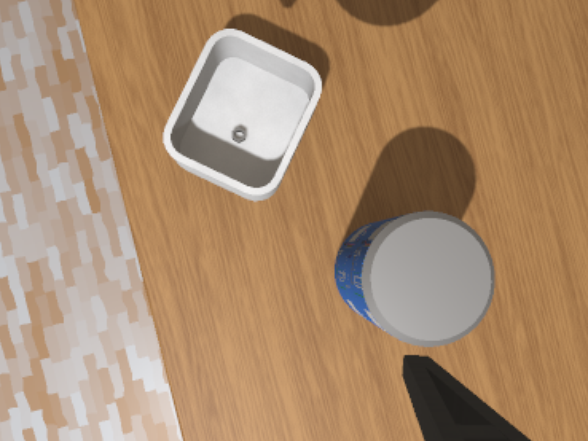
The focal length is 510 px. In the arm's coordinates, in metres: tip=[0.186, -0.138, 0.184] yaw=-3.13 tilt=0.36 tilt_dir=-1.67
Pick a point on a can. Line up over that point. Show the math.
Can: at (418, 277)
Where the gripper would land: (245, 279)
Error right in the picture ≈ 0.096 m
Error up in the picture ≈ 0.008 m
Picture right, in the arm's axes = (cos(yaw), sin(yaw)) = (cos(-3.13), sin(-3.13)) = (-1.000, -0.012)
Picture up, in the arm's axes = (-sin(yaw), cos(yaw)) = (0.012, -1.000)
Move = error right × picture right + error up × picture up = 0.096 × (-1.000, -0.012) + 0.008 × (0.012, -1.000) = (-0.096, -0.009) m
Target = tip + move = (0.186, -0.138) + (-0.096, -0.009) = (0.090, -0.147) m
Distance to move = √((-0.096)² + (-0.009)²) = 0.096 m
Lined up already (within 0.02 m)? 0.096 ≥ 0.02, so no
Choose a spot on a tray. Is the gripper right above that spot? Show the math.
Tray: at (246, 102)
Where the gripper would land: (245, 279)
Error right in the picture ≈ 0.000 m
Error up in the picture ≈ 0.132 m
Picture right, in the arm's axes = (cos(yaw), sin(yaw)) = (cos(-3.13), sin(-3.13)) = (-1.000, -0.012)
Picture up, in the arm's axes = (-sin(yaw), cos(yaw)) = (0.012, -1.000)
Move = error right × picture right + error up × picture up = 0.000 × (-1.000, -0.012) + 0.132 × (0.012, -1.000) = (0.002, -0.132) m
Target = tip + move = (0.186, -0.138) + (0.002, -0.132) = (0.188, -0.270) m
Distance to move = √(0.002² + (-0.132)²) = 0.132 m
Lined up (within 0.02 m)? 0.132 ≥ 0.02, so no
